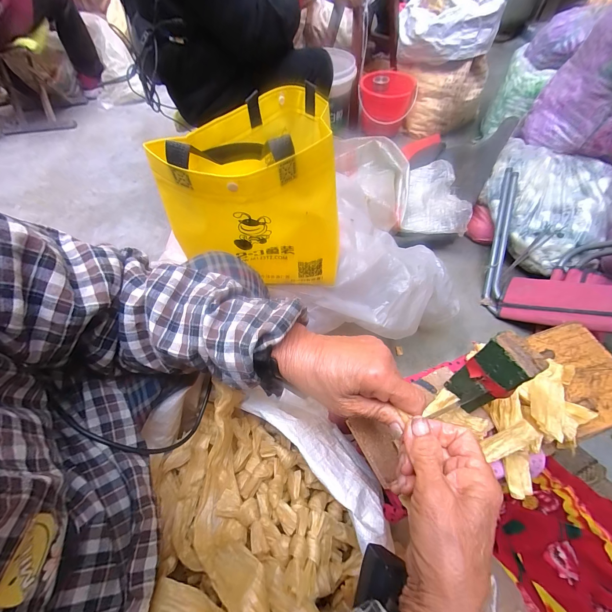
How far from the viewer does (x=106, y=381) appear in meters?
0.32

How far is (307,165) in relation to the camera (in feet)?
1.06

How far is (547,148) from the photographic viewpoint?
0.89m

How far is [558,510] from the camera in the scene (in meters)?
0.51

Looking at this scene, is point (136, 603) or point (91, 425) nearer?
point (136, 603)

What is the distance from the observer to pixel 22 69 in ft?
4.20

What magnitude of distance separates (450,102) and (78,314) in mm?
1466

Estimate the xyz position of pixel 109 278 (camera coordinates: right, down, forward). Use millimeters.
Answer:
(-170, -24, 253)

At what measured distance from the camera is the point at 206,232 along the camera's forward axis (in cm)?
38.3

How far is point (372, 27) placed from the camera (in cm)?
130.6

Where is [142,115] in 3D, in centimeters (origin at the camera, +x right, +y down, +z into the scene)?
(-76.9, -89.5, 136.9)

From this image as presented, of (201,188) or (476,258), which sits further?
(476,258)

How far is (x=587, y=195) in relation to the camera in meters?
0.80

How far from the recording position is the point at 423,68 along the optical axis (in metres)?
1.22

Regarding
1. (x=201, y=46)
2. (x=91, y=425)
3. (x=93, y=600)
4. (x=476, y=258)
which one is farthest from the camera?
(x=476, y=258)

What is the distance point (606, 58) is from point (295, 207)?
103.2 cm

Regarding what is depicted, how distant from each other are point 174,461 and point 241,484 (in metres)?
0.10

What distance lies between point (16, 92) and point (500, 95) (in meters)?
2.14

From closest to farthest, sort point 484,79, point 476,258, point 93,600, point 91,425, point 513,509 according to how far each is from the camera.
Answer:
point 93,600 → point 91,425 → point 513,509 → point 476,258 → point 484,79

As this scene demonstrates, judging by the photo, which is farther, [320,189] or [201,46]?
[201,46]

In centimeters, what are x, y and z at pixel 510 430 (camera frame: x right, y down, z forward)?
(20.6, 12.6, 29.3)

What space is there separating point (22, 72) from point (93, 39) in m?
0.35

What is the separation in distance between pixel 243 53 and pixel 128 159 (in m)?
0.76
